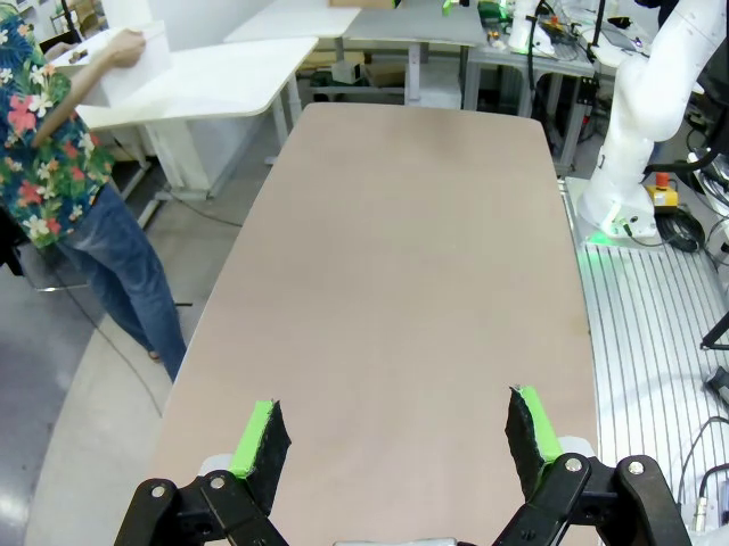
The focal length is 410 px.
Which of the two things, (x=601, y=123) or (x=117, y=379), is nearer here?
(x=117, y=379)

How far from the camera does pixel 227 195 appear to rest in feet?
7.37

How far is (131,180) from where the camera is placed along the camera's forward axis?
235.8 centimetres

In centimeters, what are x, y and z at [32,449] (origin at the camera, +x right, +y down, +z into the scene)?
(-152.2, 77.6, 132.1)

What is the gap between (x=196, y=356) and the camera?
0.58m

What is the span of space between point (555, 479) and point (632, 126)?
0.85 m

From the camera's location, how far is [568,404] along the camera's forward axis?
0.51 metres

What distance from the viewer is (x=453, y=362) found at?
557 millimetres

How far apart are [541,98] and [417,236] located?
6.567 ft

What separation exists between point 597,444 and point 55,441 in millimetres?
1973

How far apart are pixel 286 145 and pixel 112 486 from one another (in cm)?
142.5

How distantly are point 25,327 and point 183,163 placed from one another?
4.392 feet

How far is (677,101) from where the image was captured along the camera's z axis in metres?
0.56

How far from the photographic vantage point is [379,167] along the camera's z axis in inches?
32.65

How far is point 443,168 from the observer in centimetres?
81.9

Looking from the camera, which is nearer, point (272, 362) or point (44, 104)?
point (272, 362)

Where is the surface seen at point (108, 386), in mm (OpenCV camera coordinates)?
(-1135, 469, 1539)

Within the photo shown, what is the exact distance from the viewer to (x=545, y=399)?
20.15 inches

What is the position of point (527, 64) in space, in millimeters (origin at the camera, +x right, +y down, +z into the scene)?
(742, -988, 1610)

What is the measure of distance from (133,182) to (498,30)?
93.24 inches

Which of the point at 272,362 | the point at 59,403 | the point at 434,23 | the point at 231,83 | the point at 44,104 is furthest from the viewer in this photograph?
the point at 434,23

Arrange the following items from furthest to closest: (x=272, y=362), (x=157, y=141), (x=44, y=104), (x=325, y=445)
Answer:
(x=157, y=141) → (x=44, y=104) → (x=272, y=362) → (x=325, y=445)
